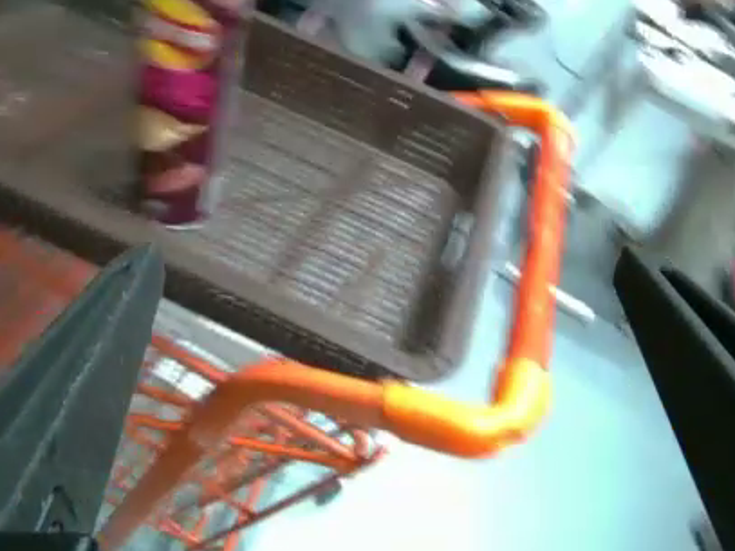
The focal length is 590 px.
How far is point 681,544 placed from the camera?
57.88 inches

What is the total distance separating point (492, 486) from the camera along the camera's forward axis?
1.405 meters

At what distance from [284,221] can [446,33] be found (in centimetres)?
148.5

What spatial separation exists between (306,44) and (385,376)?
14.95 inches

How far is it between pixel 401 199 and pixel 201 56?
25.8 centimetres

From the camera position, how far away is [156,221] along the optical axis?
1.551 feet

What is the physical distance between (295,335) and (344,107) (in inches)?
12.67

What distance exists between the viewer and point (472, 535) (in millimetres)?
1308

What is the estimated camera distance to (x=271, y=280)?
47.2cm

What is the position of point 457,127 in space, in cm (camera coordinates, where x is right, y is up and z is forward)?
(8.9, 14.9, 60.1)

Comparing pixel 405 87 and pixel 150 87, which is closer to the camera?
pixel 150 87

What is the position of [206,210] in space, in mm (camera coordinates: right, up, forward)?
(-133, 54, 484)

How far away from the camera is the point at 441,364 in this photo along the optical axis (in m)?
0.368

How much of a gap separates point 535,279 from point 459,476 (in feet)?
3.623

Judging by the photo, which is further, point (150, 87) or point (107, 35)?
point (107, 35)

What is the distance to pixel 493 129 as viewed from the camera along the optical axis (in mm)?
591

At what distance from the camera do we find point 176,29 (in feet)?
1.221

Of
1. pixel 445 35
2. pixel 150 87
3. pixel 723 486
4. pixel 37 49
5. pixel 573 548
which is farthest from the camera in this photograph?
pixel 445 35

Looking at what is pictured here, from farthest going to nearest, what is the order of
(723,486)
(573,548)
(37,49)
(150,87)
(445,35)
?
(445,35) > (573,548) > (37,49) > (150,87) > (723,486)

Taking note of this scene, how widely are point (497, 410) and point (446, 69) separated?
1585 millimetres

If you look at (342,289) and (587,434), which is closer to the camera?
(342,289)

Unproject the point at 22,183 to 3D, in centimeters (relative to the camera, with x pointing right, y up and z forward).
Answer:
(-22.0, 5.9, 37.2)

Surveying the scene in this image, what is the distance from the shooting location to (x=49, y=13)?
0.621 meters
